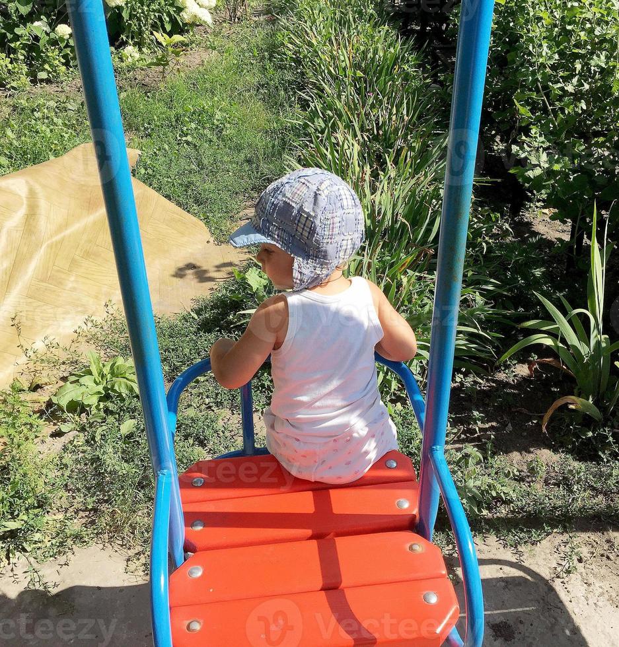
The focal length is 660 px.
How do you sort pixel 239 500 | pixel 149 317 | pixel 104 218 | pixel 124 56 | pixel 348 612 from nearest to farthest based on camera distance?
pixel 149 317
pixel 348 612
pixel 239 500
pixel 104 218
pixel 124 56

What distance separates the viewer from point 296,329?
1427mm

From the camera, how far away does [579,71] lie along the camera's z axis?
336 centimetres

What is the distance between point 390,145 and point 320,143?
486 millimetres

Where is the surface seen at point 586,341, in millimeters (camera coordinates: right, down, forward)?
(1140, 75, 2703)

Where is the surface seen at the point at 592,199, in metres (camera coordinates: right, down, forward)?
(1.39, -0.61, 3.23)

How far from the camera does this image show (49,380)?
2.99m

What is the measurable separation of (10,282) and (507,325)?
8.11ft

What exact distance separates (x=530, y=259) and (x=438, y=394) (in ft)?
7.97

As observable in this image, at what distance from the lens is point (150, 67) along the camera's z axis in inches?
247

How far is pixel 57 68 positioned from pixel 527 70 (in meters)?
4.22

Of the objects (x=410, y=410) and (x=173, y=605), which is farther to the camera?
(x=410, y=410)

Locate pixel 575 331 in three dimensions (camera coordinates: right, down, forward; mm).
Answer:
(1218, 35, 3010)

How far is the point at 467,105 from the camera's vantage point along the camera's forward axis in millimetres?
938

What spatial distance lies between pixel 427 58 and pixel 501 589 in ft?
17.8

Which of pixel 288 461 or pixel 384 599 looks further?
pixel 288 461

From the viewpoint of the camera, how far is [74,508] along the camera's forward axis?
243 centimetres

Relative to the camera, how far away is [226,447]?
263cm

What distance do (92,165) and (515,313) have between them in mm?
2644

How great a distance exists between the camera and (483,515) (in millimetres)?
2371

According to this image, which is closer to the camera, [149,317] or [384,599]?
[149,317]

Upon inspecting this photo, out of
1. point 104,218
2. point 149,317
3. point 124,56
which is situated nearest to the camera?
point 149,317

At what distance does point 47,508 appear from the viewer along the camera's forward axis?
2406mm
